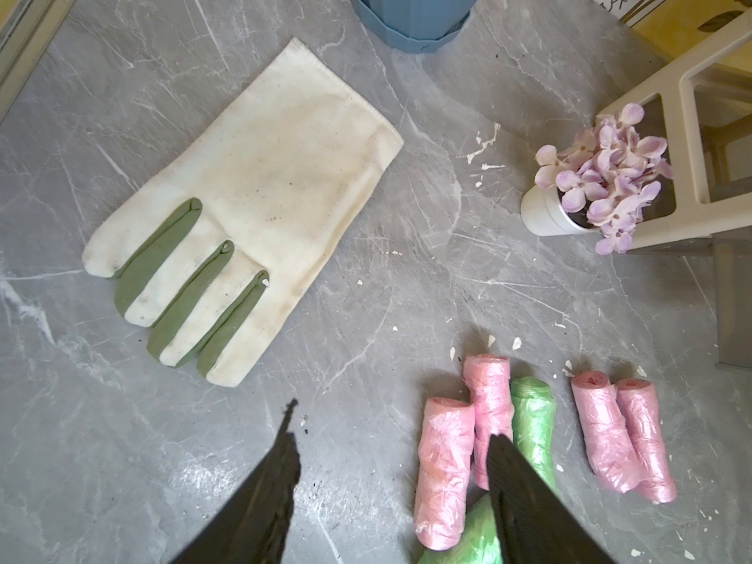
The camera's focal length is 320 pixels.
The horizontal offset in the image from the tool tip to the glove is 0.108 meters to the left.
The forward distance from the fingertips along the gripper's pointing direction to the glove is 0.189 meters.
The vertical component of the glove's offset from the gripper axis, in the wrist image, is 0.027 meters up.
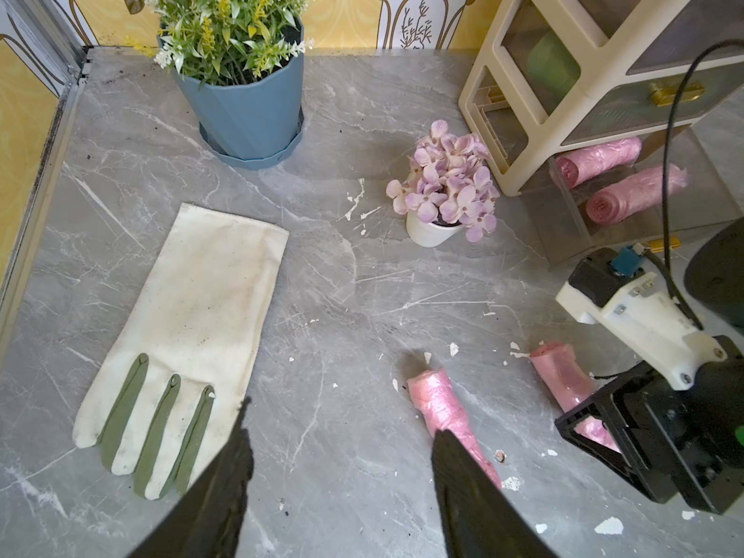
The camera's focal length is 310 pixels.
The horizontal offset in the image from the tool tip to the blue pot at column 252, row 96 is 0.078 meters to the left.
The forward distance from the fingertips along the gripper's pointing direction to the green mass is 0.293 meters.
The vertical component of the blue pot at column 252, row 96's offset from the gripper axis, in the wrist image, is 0.092 meters up.
